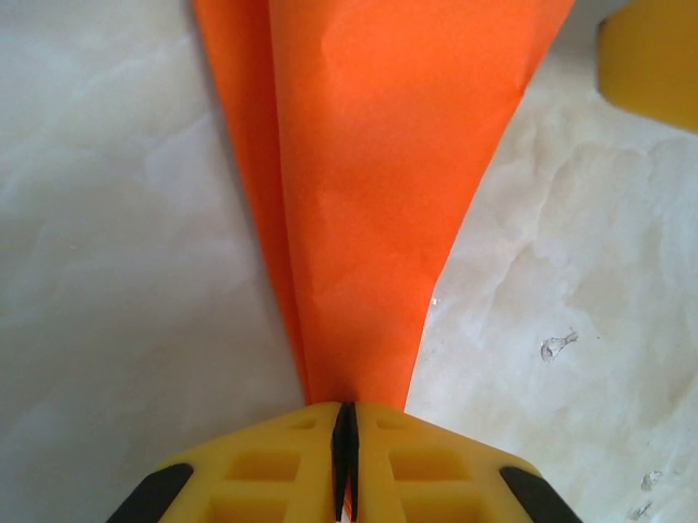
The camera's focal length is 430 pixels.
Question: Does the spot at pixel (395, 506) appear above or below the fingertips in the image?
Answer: below

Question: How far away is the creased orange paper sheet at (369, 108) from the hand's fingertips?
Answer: about 65 mm

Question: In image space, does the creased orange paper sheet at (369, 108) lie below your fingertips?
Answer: no

